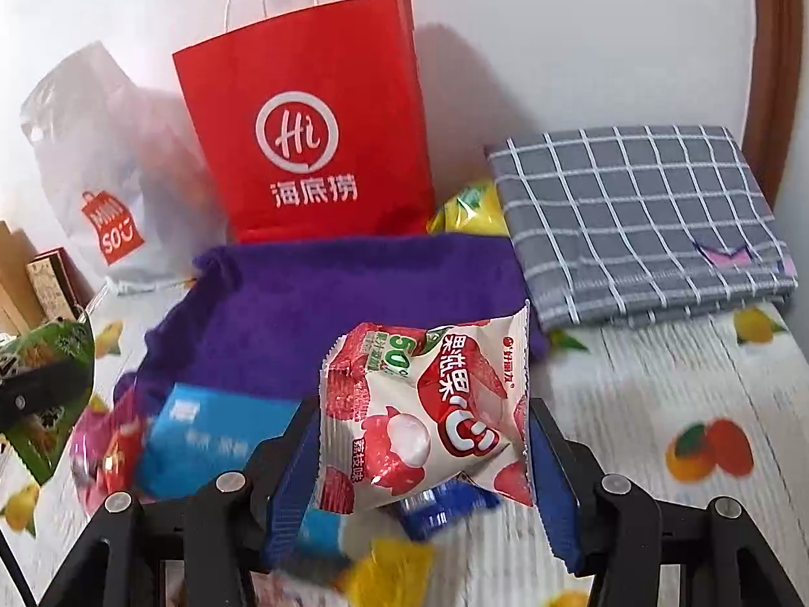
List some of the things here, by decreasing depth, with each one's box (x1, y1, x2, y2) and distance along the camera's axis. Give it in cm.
- yellow snack packet: [427, 179, 508, 236]; 40.3 cm
- purple towel: [137, 233, 527, 414]; 37.8 cm
- gray checkered cloth: [488, 125, 797, 330]; 36.4 cm
- blue box: [138, 383, 342, 557]; 21.7 cm

